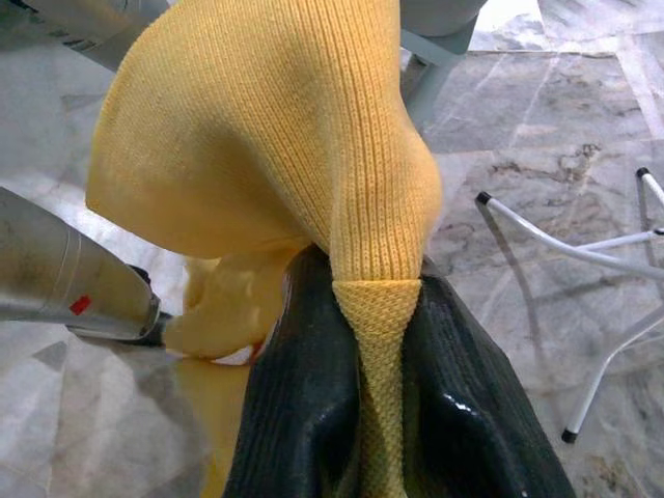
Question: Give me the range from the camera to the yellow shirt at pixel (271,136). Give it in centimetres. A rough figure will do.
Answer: 8 cm.

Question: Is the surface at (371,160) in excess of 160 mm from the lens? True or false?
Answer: False.

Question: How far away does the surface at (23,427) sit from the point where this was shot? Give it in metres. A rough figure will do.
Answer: 0.69 m.

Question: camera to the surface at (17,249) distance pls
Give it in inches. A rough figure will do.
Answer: 10 in.

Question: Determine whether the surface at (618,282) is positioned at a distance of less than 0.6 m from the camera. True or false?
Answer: False.

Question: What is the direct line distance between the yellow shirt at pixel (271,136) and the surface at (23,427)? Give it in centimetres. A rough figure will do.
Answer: 85 cm.

